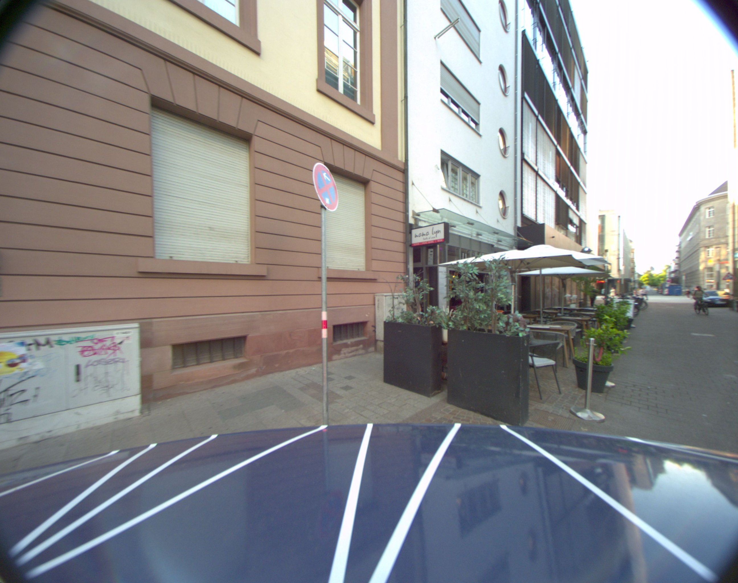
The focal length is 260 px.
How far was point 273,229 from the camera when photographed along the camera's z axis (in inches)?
179

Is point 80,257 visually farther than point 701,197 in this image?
No

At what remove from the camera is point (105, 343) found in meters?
3.01

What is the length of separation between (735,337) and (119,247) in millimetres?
17354

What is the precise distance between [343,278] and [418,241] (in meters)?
2.55

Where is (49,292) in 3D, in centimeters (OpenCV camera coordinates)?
(-354, -2, 286)

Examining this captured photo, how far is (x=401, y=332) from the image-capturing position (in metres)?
3.88

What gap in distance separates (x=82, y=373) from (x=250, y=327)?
1.87 metres

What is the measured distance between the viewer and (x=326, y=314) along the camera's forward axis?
5.31 m

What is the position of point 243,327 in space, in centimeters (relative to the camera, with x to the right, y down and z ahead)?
(-204, 54, 417)

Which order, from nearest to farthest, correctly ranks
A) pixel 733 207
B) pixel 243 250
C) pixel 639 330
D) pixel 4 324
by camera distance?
pixel 4 324 → pixel 243 250 → pixel 639 330 → pixel 733 207

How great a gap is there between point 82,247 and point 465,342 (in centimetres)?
463

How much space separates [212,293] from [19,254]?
1.79 metres

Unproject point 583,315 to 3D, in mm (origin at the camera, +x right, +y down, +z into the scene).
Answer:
(7595, 757, 9233)

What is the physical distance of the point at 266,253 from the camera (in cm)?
446

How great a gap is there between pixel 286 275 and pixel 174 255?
164 centimetres

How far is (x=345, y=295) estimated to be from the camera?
18.4ft

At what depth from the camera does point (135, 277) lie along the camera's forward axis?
3276 mm

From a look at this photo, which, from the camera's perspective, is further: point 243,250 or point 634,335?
point 634,335

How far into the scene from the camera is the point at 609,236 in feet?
171

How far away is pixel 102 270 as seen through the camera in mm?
3115

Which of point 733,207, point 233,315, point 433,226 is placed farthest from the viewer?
point 733,207

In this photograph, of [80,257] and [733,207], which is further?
[733,207]
